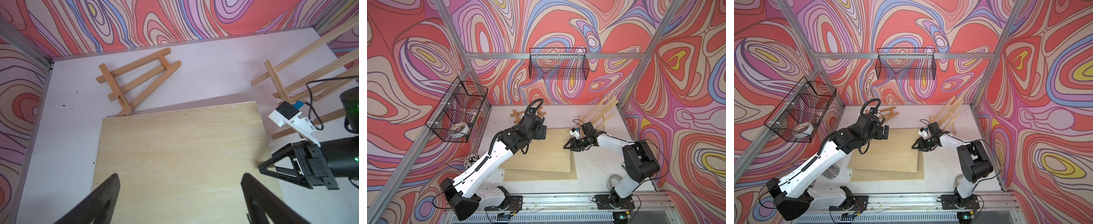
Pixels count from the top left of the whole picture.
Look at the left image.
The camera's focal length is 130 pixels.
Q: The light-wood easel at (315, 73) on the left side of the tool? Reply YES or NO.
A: NO
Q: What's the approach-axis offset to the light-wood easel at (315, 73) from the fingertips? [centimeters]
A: Roughly 24.2 centimeters ahead of the tips.
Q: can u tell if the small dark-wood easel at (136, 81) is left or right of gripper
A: Looks like left.
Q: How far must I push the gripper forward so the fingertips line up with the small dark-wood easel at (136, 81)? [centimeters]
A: About 37.1 centimeters along the axis.
